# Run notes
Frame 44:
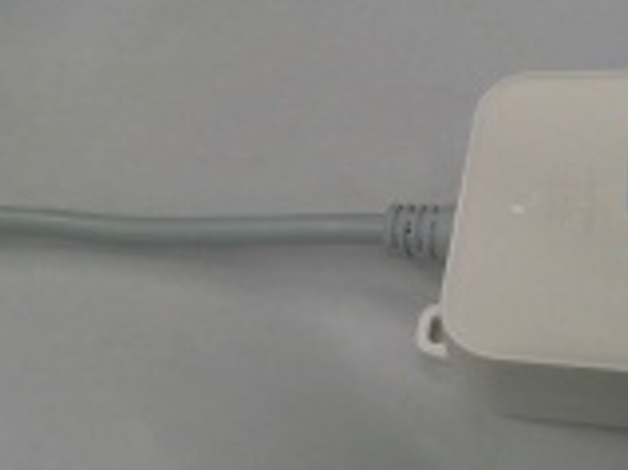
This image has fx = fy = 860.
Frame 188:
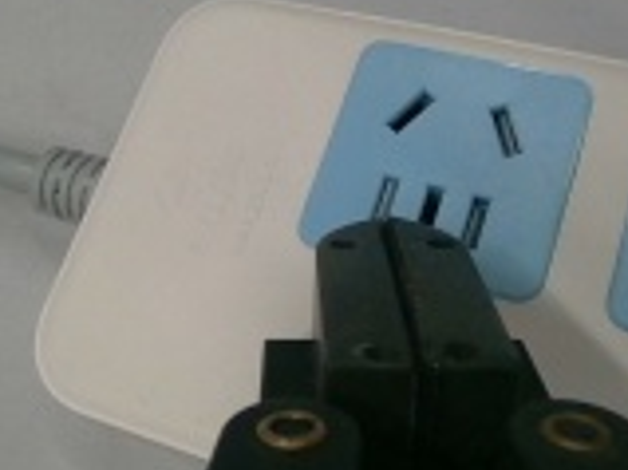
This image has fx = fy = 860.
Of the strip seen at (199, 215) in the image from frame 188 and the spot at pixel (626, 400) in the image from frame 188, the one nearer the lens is the spot at pixel (626, 400) in the image from frame 188.
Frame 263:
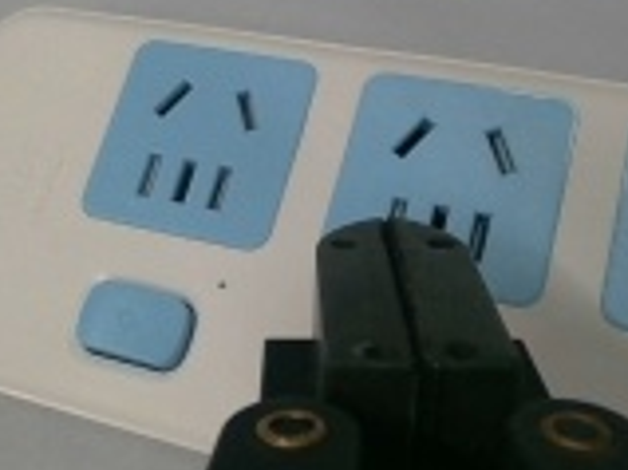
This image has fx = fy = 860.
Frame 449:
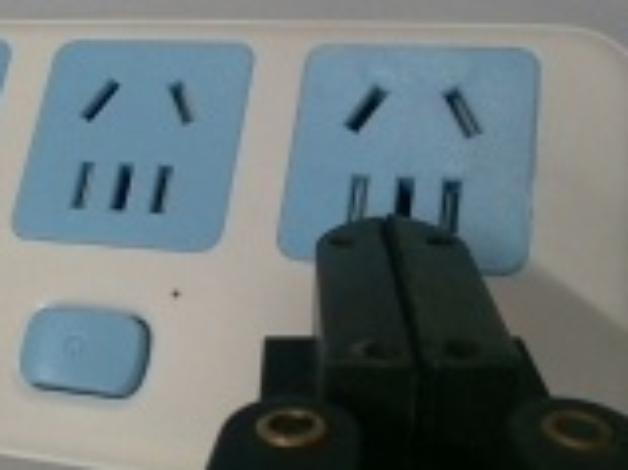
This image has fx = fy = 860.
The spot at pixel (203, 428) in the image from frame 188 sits 11.4 cm from the camera.
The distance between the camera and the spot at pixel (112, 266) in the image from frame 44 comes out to 23.3 cm.
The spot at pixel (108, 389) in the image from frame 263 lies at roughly 13.2 cm from the camera.
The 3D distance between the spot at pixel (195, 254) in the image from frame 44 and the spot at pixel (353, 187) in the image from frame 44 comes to 4.5 cm.
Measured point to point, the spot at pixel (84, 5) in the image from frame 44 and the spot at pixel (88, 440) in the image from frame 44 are 16.7 cm apart.
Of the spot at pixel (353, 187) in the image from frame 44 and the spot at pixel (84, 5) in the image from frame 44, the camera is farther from the spot at pixel (84, 5) in the image from frame 44.
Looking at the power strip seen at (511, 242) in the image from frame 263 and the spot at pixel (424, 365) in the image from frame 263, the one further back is the power strip seen at (511, 242) in the image from frame 263.
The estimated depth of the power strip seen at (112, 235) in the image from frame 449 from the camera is 12.5 cm.
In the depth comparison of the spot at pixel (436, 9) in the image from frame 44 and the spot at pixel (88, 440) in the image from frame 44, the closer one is the spot at pixel (88, 440) in the image from frame 44.
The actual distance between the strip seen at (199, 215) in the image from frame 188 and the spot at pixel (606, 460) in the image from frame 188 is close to 7.3 cm.
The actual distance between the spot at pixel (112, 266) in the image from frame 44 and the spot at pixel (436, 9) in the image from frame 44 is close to 11.9 cm.
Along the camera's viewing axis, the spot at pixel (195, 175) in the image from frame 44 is 24.3 cm out.
